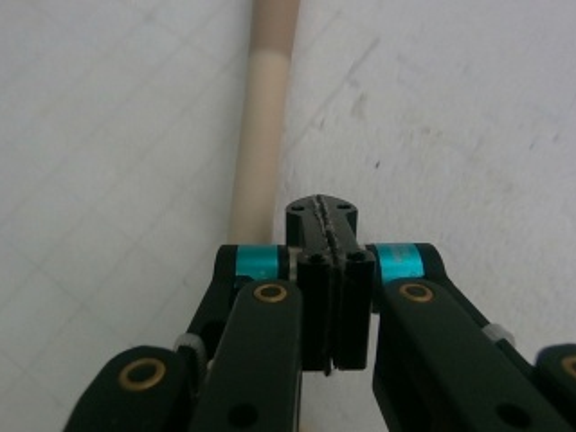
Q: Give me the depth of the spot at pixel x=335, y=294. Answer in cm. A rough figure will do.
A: 7
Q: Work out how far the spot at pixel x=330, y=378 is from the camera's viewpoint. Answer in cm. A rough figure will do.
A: 12
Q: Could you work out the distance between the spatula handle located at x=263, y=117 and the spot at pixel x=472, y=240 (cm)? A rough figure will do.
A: 8
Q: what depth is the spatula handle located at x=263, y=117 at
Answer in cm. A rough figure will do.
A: 14
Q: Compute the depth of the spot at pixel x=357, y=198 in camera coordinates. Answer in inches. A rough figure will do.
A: 5
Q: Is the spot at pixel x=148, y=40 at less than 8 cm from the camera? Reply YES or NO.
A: NO
